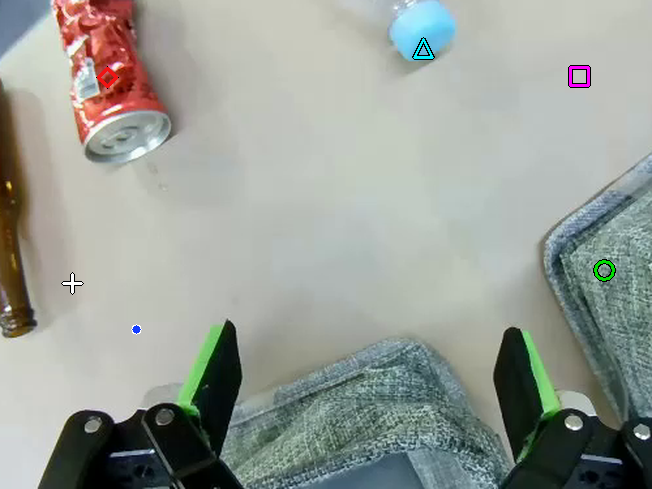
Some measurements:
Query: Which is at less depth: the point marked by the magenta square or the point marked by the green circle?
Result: The point marked by the green circle.
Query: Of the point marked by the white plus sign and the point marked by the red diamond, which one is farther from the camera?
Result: The point marked by the white plus sign.
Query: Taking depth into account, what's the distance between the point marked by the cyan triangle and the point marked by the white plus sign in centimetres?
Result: 25.0cm.
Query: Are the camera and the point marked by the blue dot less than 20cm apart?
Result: Nope.
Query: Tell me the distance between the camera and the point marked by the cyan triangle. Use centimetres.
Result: 21.6cm.
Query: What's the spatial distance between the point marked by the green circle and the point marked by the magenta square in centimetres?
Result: 12.9cm.
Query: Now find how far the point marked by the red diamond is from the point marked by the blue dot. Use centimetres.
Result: 14.4cm.
